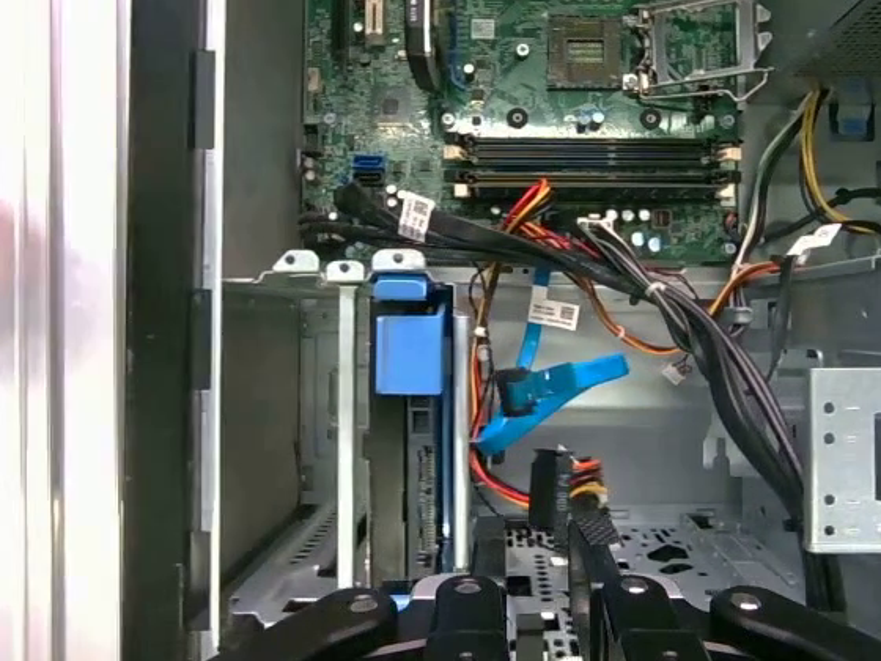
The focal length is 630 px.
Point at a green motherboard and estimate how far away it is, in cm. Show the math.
Location: (523, 93)
Opposite edges: (305, 85), (733, 93)
Size in the image = sqrt((733 - 305)^2 + (93 - 85)^2) = 428 px
Actual size: about 23.3 cm
Depth = focal length * actual size / size in the image = 630 * 23.3 / 428 = 34.3 cm
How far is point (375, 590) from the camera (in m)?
0.11
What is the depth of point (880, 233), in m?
0.30
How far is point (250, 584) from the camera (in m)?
0.23
